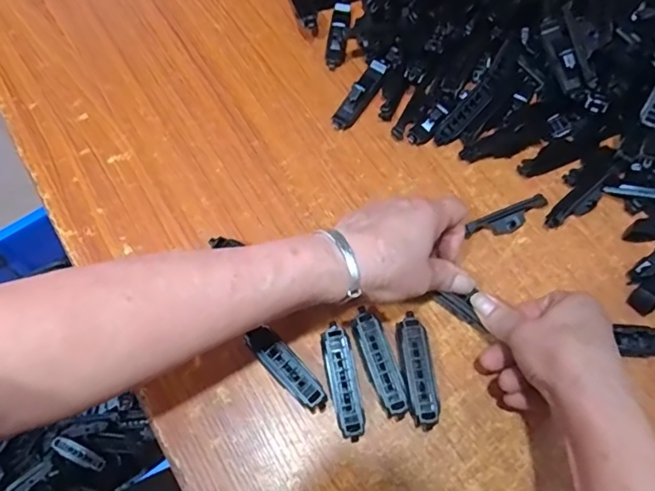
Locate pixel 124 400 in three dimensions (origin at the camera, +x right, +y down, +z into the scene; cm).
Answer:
(-28.0, 21.5, 70.8)

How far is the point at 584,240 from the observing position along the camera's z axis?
0.44 metres

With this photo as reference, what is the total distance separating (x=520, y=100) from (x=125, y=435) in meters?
0.64

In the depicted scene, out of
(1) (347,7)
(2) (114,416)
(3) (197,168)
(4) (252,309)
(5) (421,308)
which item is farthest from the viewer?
(2) (114,416)

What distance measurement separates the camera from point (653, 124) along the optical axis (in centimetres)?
43.2

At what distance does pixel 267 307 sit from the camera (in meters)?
0.30

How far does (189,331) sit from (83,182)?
0.788ft

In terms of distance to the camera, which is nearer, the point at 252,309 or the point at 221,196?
the point at 252,309

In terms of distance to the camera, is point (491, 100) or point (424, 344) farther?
point (491, 100)

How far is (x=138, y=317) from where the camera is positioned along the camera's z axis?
0.27 m

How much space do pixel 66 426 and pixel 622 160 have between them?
727 mm

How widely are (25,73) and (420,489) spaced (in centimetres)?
50.6

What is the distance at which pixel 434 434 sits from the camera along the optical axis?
0.38m

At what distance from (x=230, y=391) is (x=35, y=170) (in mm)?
264

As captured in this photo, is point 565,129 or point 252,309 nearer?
point 252,309

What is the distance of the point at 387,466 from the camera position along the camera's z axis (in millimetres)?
365

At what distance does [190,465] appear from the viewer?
36.1 centimetres

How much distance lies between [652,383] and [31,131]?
0.56m

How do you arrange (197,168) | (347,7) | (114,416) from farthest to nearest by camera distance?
(114,416) → (347,7) → (197,168)

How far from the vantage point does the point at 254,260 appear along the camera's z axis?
1.008 feet

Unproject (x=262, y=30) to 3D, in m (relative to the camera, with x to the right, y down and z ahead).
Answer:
(-0.066, -0.219, 0.520)

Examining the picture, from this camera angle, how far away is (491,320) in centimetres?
37.8

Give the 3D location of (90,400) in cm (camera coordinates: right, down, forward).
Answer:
(-12.3, 8.1, 26.6)
